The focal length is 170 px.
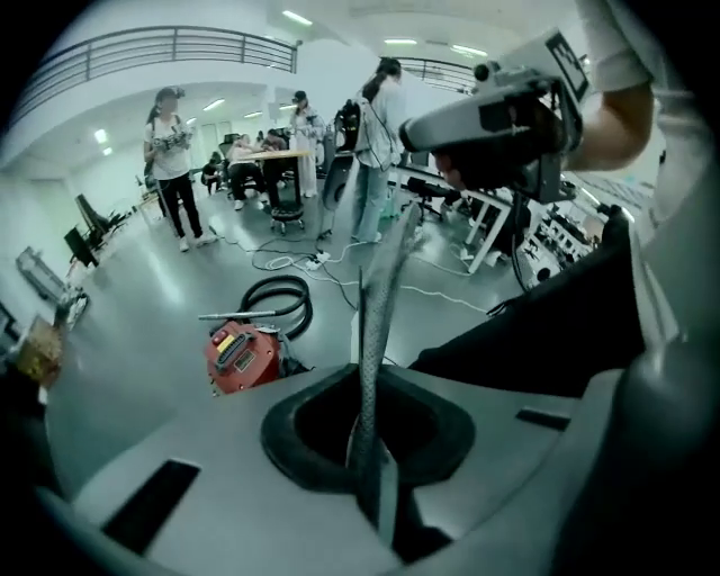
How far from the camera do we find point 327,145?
3058 mm

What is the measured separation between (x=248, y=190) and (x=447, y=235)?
3708mm

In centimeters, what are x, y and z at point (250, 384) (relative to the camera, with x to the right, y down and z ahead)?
(-28.9, 26.2, 35.9)

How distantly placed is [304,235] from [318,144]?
176.5cm

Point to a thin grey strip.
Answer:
[376, 326]

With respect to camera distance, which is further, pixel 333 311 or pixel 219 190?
pixel 219 190

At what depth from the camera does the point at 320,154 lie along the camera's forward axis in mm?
2408

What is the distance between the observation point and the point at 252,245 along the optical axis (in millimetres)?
1513

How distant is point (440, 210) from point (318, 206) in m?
2.17

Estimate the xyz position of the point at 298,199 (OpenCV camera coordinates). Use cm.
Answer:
(-93.9, -126.4, 230.9)

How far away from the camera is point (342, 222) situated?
201.6 centimetres

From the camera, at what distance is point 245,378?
1.200 feet

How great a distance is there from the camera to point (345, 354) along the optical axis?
899 millimetres

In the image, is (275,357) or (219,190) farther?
(219,190)

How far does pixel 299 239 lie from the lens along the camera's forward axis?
166.1 centimetres

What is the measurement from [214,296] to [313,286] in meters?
0.77

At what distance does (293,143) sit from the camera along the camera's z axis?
186.0 cm

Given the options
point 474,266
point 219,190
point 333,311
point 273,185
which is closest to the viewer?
point 333,311
